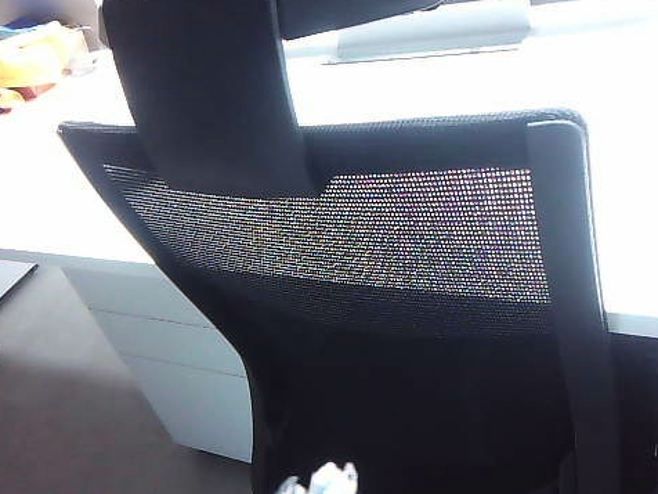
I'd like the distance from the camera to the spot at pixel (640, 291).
0.527 m
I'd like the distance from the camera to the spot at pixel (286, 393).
0.777 m
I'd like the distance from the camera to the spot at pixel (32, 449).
1.696 m
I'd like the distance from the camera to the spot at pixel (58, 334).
2.082 m
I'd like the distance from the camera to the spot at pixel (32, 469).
1.635 m
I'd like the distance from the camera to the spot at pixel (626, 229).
0.594 m
